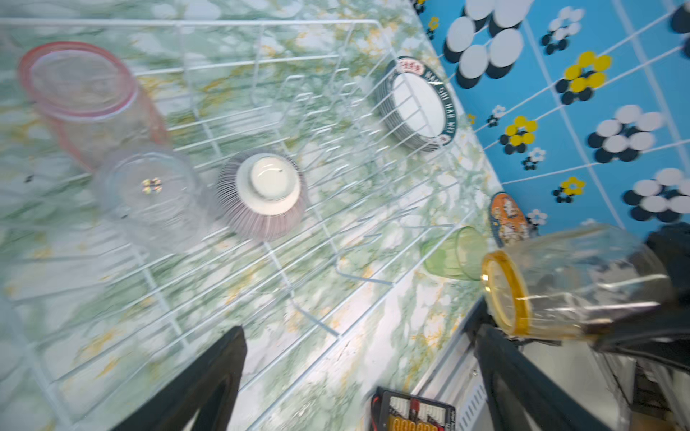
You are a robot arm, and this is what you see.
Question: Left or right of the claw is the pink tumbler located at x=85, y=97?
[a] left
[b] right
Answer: [a]

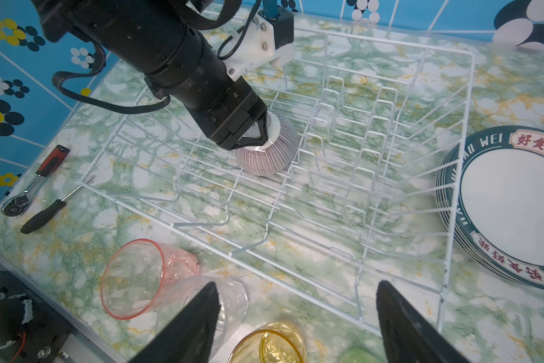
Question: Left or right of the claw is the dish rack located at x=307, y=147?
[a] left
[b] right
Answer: [b]

